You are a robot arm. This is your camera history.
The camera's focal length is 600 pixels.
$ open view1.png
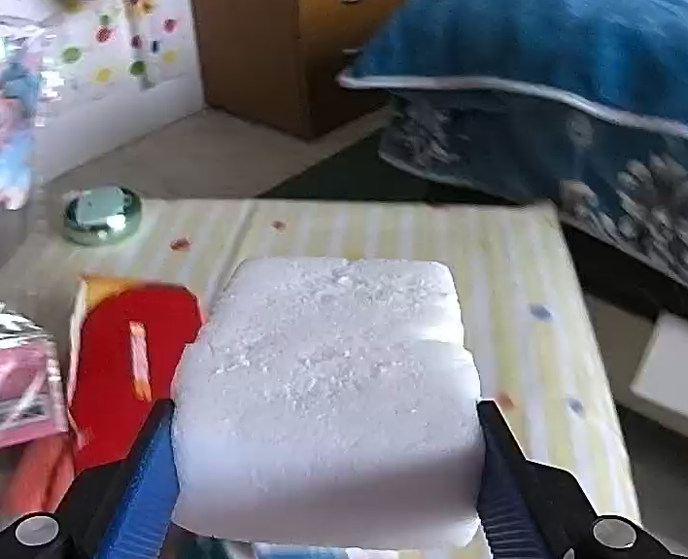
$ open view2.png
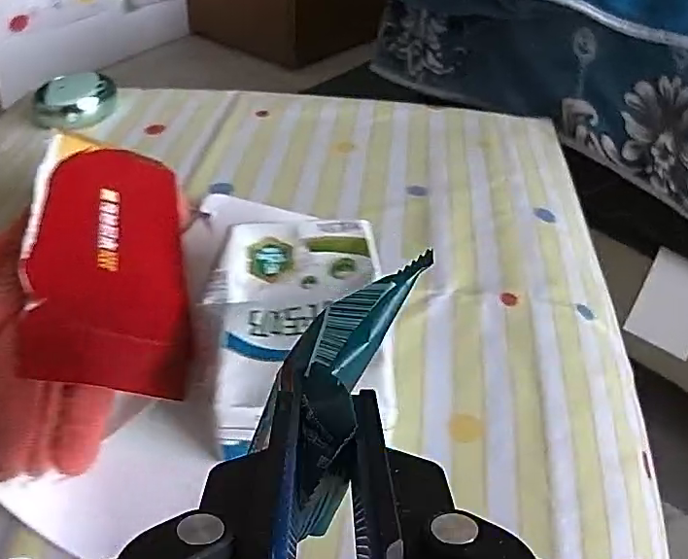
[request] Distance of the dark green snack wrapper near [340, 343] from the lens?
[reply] 0.4 feet
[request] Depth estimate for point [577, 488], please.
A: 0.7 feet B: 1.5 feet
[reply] A
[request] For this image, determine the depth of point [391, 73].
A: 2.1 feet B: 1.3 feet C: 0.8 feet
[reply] A
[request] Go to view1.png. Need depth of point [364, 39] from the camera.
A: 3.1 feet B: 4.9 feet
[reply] B
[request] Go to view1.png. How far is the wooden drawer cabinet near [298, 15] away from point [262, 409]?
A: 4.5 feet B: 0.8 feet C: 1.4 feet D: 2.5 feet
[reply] A
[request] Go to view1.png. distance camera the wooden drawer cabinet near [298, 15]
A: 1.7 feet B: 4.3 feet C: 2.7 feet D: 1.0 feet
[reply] B
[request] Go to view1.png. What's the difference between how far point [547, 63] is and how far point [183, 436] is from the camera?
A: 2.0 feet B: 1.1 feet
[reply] B
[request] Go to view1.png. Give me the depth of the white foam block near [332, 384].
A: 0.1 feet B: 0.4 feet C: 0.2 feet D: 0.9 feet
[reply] B
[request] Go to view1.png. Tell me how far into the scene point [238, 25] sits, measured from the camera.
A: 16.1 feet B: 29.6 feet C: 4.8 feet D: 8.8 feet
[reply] C
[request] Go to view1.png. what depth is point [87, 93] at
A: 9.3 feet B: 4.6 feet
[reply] B
